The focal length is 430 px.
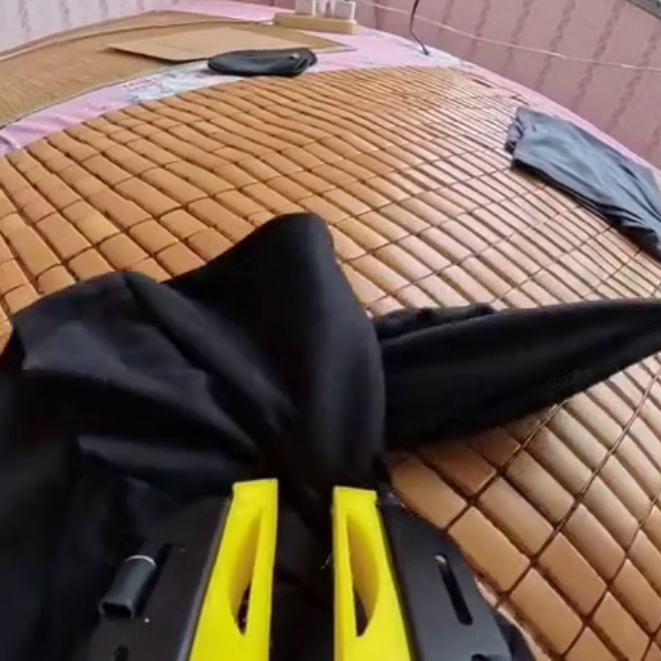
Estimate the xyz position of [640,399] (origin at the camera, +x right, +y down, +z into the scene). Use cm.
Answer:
(19.4, 2.8, 23.4)

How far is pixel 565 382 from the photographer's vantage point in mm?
181

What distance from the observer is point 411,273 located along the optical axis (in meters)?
0.276

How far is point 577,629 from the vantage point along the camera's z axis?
133mm

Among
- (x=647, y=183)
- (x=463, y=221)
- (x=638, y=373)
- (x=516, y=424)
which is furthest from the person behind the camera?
(x=647, y=183)

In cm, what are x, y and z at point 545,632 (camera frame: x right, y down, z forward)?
(9.0, 11.2, 13.1)

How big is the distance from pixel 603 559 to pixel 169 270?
275 mm

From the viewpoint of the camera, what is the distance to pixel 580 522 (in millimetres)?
169

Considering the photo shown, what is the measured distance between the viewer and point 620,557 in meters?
0.159

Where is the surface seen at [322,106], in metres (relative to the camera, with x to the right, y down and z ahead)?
(-0.006, -0.256, 0.478)

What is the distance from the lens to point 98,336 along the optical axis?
196 mm

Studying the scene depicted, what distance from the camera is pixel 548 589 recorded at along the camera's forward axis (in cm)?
14.4

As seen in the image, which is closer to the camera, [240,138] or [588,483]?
[588,483]

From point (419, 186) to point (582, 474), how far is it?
267mm

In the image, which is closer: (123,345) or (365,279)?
(123,345)

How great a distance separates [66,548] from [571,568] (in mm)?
216

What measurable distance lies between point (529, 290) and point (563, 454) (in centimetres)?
13.1

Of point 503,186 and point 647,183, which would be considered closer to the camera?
point 503,186

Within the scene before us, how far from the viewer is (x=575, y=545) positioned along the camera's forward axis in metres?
0.160

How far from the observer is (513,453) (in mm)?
190

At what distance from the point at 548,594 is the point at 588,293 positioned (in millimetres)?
235

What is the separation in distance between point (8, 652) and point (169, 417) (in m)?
0.116

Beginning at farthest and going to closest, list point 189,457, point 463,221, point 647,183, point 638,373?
point 647,183
point 463,221
point 638,373
point 189,457
